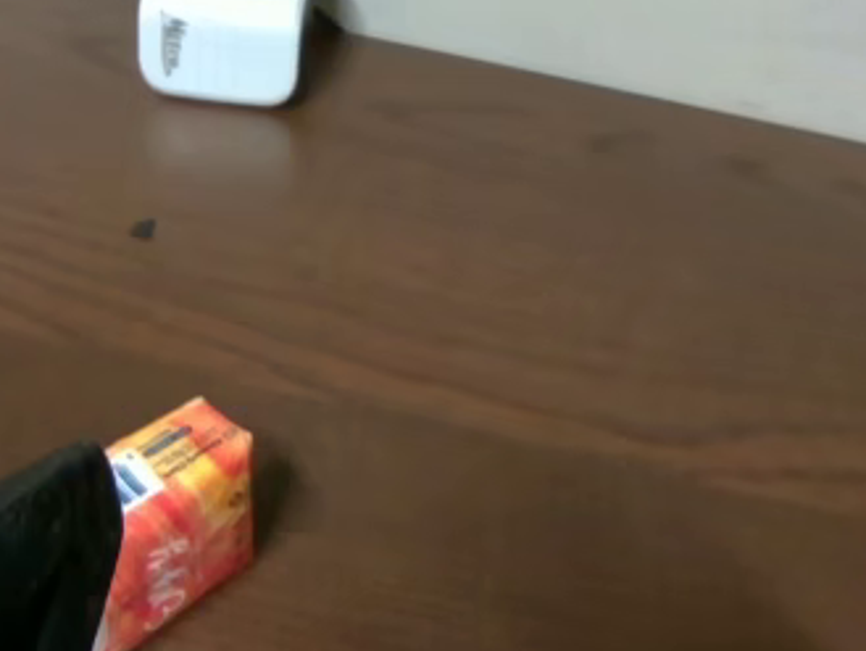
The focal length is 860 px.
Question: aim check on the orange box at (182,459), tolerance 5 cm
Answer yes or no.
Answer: no

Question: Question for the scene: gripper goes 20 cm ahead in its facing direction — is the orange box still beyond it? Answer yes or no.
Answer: no

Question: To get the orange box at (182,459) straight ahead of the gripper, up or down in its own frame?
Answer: down

